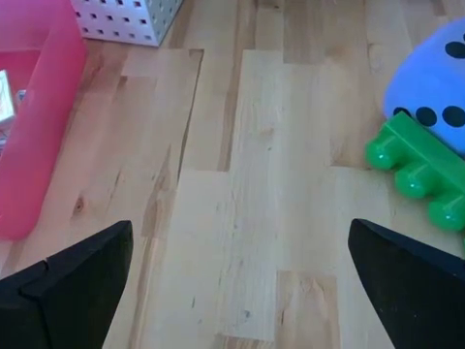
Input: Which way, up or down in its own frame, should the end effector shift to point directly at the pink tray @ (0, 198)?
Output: down
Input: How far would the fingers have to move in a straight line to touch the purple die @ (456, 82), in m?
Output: 0.202
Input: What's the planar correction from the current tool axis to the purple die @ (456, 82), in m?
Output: right by 0.154; up by 0.044
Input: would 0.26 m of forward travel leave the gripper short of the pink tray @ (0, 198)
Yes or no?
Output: no
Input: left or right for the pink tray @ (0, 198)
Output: left
